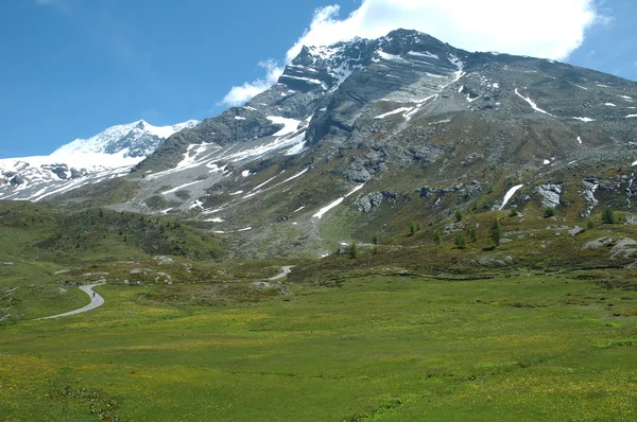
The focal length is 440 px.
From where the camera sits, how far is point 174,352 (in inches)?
1999

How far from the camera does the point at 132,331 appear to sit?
6975 cm

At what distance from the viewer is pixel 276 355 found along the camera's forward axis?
1893 inches

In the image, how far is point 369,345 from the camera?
5166 centimetres

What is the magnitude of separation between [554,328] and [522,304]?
22170 mm

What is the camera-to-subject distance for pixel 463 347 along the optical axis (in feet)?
150

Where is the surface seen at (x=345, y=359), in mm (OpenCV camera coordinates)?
(2715, 14960, 44281)

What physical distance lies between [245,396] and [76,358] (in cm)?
2363

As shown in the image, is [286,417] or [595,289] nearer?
[286,417]

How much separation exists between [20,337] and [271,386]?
5051 centimetres

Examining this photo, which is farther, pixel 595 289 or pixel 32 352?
pixel 595 289

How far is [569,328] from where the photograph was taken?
5128cm

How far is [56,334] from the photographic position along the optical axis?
6844 cm

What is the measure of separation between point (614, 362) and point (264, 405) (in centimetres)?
2670

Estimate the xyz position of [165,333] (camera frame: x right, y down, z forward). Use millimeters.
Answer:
(-23475, 18764, 67562)

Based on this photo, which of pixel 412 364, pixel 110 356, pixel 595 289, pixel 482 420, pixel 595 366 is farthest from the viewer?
pixel 595 289

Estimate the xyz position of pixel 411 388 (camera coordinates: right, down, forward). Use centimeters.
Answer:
(700, 1340, 3328)

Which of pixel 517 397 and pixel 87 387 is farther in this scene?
pixel 87 387

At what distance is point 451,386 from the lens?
32.6 m

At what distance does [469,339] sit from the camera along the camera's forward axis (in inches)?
1946

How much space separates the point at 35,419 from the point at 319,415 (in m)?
18.0

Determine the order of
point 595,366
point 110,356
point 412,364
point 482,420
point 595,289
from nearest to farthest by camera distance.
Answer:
1. point 482,420
2. point 595,366
3. point 412,364
4. point 110,356
5. point 595,289

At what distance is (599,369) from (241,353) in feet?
114
